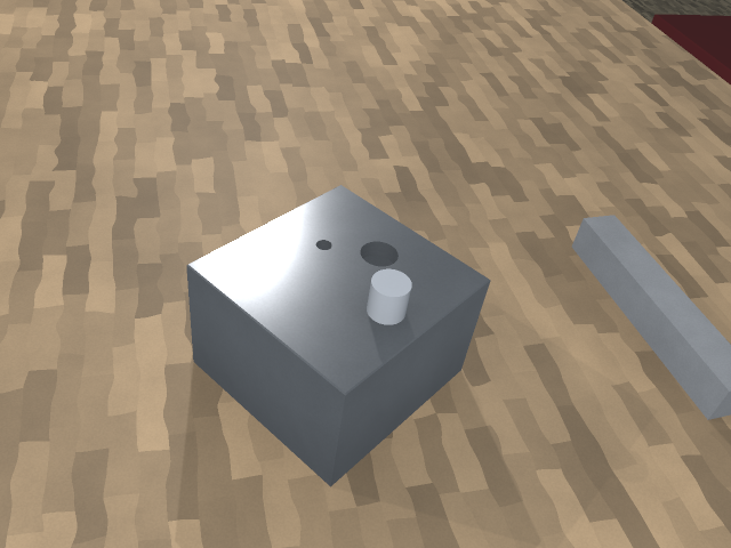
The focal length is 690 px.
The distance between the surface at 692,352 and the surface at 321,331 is 17.3 centimeters.
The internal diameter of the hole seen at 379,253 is 1.5 centimeters.
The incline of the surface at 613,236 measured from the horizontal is 0°.
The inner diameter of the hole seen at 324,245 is 0.6 centimeters.
